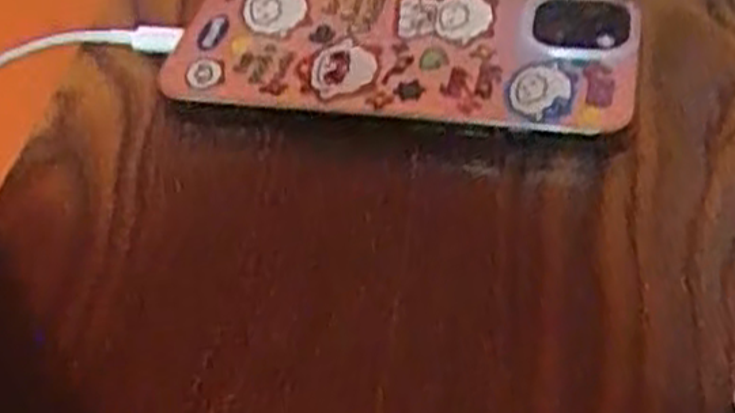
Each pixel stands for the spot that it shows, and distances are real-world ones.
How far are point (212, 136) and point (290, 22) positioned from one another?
44 millimetres

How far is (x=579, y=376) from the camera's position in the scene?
9.49 inches

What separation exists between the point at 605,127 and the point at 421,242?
0.206 feet

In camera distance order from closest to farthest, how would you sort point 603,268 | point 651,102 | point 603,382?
point 603,382
point 603,268
point 651,102

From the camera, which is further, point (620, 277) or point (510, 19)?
point (510, 19)

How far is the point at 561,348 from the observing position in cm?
24.7

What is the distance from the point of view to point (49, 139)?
0.281 metres

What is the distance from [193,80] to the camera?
0.979ft

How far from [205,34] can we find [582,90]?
11.1cm

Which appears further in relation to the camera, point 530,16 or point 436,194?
point 530,16

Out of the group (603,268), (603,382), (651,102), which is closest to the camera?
(603,382)

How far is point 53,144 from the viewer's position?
28.1cm

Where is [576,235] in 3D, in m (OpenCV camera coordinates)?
(0.055, 0.008, 0.270)

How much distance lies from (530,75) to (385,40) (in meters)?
0.045

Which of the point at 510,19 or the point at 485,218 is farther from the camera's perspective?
the point at 510,19

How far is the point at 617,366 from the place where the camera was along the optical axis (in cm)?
24.3

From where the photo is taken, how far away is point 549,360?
245mm

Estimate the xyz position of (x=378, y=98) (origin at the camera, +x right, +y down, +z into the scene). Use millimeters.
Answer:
(3, -30, 291)

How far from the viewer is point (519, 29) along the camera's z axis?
310 mm

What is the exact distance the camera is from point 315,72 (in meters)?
0.300

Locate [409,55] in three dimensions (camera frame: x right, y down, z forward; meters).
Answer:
(0.012, -0.044, 0.302)

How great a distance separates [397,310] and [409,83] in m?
0.072
